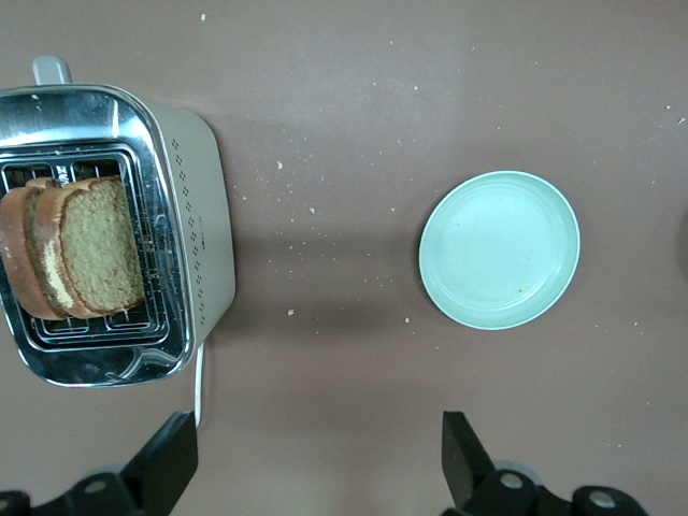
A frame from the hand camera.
### Is the toaster at pixel (x=66, y=131) currently left of the gripper?
yes

### To get to the blue plate at pixel (x=500, y=242), must the bread slice at pixel (x=82, y=231) move right or left in the picture?
right

### If the robot picked up the blue plate at pixel (x=500, y=242) and set it down at the bread slice at pixel (x=82, y=231), would the object move farther from the camera or closer to the camera?
closer

### In image coordinates, must the toaster at pixel (x=66, y=131) move up or down to reach the blue plate at pixel (x=500, y=242)?
down

### Should the gripper move down or up in the image if it needs to close in on the bread slice at pixel (x=82, y=231)?
up

### Does the blue plate at pixel (x=500, y=242) have to move farther from or closer to the camera to get to the toaster at pixel (x=66, y=131)?
closer

